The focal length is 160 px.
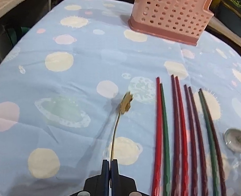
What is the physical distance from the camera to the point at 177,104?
233 mm

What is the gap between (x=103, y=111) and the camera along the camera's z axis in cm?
19.8

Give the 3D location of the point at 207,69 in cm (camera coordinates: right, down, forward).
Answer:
(19.7, -7.1, 32.3)

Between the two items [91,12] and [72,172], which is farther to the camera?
[91,12]

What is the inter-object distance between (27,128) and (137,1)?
0.315 meters

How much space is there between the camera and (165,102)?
232 millimetres

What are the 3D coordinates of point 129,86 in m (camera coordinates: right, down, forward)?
(0.012, -0.017, 0.234)

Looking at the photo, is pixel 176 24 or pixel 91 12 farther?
pixel 91 12

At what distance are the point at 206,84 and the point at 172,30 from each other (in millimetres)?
148

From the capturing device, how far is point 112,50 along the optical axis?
277mm

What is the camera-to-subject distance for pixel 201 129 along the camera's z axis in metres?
0.219

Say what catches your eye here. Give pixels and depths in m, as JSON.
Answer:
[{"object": "pink perforated utensil holder", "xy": [169, 14], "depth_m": 0.307}, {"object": "thin gold spoon", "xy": [125, 103], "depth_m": 0.202}]

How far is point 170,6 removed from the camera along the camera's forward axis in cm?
29.0

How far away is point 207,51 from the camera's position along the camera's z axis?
38.8 centimetres

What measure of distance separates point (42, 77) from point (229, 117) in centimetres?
32.7

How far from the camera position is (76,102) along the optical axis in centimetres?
19.7

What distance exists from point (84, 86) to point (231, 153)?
255 mm

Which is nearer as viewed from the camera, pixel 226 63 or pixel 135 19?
pixel 135 19
